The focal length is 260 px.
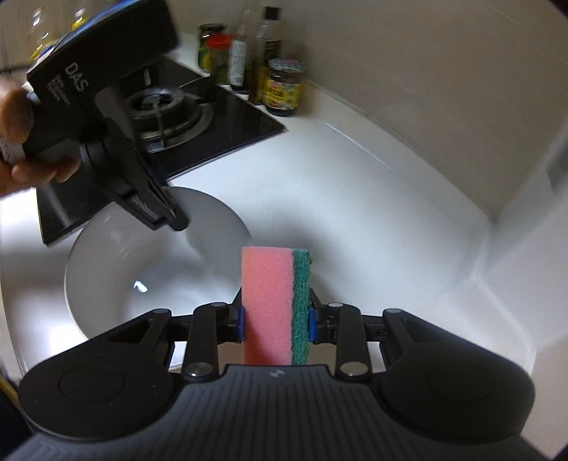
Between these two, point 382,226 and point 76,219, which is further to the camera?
point 382,226

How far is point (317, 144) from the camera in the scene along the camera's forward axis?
0.414 meters

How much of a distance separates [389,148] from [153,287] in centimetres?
38.5

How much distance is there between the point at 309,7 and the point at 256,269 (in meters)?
0.485

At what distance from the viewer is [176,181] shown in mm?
318

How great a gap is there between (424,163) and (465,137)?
8.2cm

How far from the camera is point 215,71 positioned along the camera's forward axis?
0.503m

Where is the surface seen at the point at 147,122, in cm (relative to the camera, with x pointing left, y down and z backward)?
(19.7, -16.2, -34.8)

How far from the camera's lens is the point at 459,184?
0.323m

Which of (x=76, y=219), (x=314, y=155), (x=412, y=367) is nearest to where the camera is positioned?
(x=412, y=367)

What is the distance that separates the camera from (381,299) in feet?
0.857

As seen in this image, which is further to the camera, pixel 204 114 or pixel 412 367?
pixel 204 114

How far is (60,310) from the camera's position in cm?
18.8

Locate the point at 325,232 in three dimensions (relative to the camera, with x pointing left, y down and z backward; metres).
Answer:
(-0.058, 0.004, -0.305)

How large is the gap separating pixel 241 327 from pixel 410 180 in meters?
0.380

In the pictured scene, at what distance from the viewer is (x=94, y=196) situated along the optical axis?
275 millimetres

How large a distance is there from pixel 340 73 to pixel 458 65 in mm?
208

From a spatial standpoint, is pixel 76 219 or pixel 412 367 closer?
pixel 412 367

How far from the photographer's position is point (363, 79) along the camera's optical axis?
1.202 feet

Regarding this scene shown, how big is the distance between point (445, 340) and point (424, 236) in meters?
0.310

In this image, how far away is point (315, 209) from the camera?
324mm

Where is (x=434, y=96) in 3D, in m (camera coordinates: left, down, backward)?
(-0.224, -0.187, -0.291)

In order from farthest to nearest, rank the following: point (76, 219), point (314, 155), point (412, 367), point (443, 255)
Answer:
point (314, 155)
point (443, 255)
point (76, 219)
point (412, 367)
